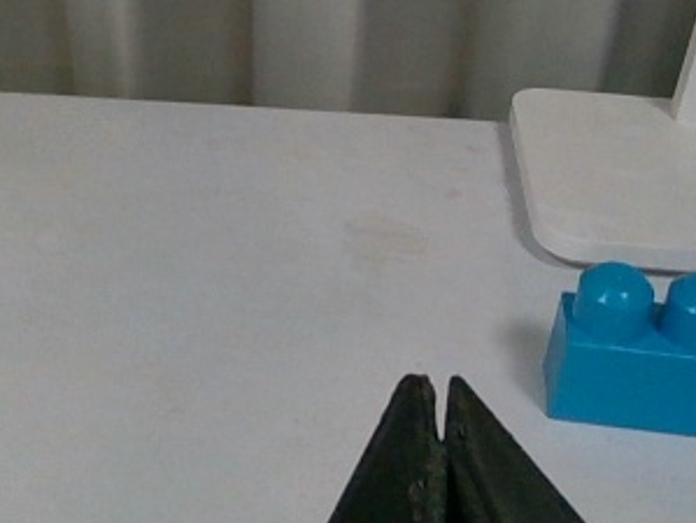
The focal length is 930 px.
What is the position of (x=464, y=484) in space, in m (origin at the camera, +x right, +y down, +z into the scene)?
(0.010, 0.019, 0.082)

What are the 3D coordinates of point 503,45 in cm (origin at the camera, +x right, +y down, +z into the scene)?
(10.1, -14.1, 60.3)

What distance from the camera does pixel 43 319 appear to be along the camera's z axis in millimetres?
393

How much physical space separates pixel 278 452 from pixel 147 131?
27.3 cm

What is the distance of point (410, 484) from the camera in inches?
3.14

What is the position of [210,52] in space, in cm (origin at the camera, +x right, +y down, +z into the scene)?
(-9.3, -14.2, 62.7)

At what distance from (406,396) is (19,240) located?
0.386 m

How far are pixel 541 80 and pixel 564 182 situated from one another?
15.2 cm

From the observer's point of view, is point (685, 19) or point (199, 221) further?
point (685, 19)

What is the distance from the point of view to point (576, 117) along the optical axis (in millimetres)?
544

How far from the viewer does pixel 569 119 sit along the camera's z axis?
0.540 meters

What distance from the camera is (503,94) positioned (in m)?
0.621

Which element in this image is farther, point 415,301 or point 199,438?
point 415,301

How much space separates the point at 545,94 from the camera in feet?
1.872

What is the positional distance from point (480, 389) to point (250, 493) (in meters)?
0.104

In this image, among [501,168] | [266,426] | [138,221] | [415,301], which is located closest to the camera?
[266,426]

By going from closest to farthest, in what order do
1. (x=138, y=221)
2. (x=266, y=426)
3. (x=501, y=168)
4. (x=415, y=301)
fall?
(x=266, y=426), (x=415, y=301), (x=138, y=221), (x=501, y=168)

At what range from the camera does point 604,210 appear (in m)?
0.455

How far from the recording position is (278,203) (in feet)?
1.587

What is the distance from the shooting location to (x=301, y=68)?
0.602 meters

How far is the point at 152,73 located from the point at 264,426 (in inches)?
13.19

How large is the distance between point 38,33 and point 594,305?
450mm
